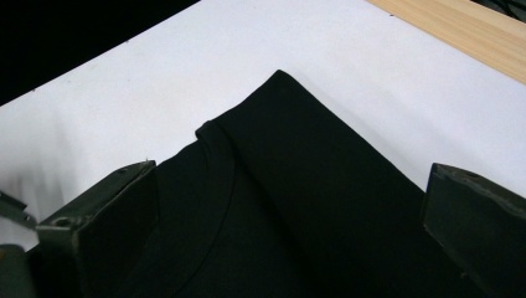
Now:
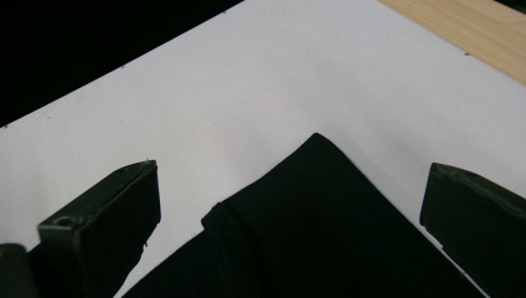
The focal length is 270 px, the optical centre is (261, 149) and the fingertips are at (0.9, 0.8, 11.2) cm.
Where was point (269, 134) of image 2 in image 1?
[245, 76]
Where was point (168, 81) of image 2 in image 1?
[164, 49]
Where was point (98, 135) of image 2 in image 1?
[111, 91]
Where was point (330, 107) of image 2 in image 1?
[291, 55]
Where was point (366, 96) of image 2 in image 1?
[317, 46]
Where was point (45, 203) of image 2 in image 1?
[69, 141]
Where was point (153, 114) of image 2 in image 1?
[154, 73]
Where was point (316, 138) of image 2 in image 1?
[280, 74]
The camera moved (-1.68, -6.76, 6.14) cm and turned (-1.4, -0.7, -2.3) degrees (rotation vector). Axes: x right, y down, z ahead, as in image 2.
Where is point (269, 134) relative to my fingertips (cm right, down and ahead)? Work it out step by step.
In image 1: (245, 76)
Lens distortion: small
Corrected for the turn = (245, 76) rotated by (1.4, 0.7, 2.3) degrees = (251, 68)
Disparity in y = 68 - 134 = -66 px
Pixels from centre = 68 - 149 = -81 px
Depth = (focal length · move down - pixels from centre · move ahead) / disparity = (270 · (-6.76) - (-81) · 6.14) / (-66) = (-1825.2 - (-497.34)) / (-66) = -1327.86 / (-66) = 20.1 cm
Right of the camera = (x - centre x) · depth / focal length = (269 - 261) · 20.1 / 270 = 0.6 cm
Down from the camera = (y - centre y) · depth / focal length = (134 - 149) · 20.1 / 270 = -1.1 cm
From the fingertips = (right, down, depth) - fingertips = (0.6, -1.1, 20.1) - (0.9, 0.8, 11.2) = (-0.3, -1.9, 8.9) cm
Between the fingers? no
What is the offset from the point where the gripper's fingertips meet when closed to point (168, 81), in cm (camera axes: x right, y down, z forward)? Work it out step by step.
In image 1: (164, 49)
Lens distortion: small
Corrected for the turn = (164, 49) rotated by (1.4, 0.7, 2.3) degrees = (171, 38)
Disparity in y = 38 - 81 = -43 px
Pixels from centre = 38 - 149 = -111 px
Depth = (focal length · move down - pixels from centre · move ahead) / disparity = (270 · (-6.76) - (-111) · 6.14) / (-43) = (-1825.2 - (-681.54)) / (-43) = -1143.66 / (-43) = 26.6 cm
Right of the camera = (x - centre x) · depth / focal length = (168 - 261) · 26.6 / 270 = -9.2 cm
Down from the camera = (y - centre y) · depth / focal length = (81 - 149) · 26.6 / 270 = -6.7 cm
From the fingertips = (right, down, depth) - fingertips = (-9.2, -6.7, 26.6) - (0.9, 0.8, 11.2) = (-10.1, -7.5, 15.4) cm
Between the fingers? no
